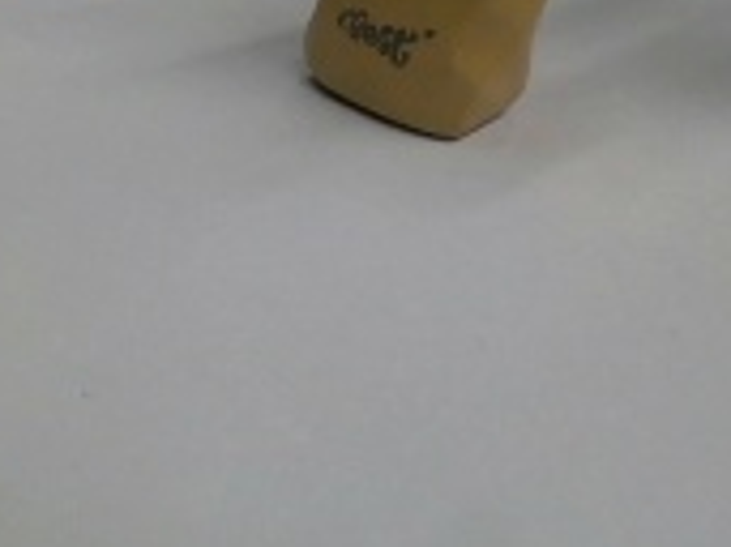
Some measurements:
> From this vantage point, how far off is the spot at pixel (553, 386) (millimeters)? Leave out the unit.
239
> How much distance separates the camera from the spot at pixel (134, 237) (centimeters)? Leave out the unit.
25.7
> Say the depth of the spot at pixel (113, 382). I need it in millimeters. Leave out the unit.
208
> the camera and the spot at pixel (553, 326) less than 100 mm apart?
no
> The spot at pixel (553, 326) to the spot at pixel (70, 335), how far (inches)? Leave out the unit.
5.1
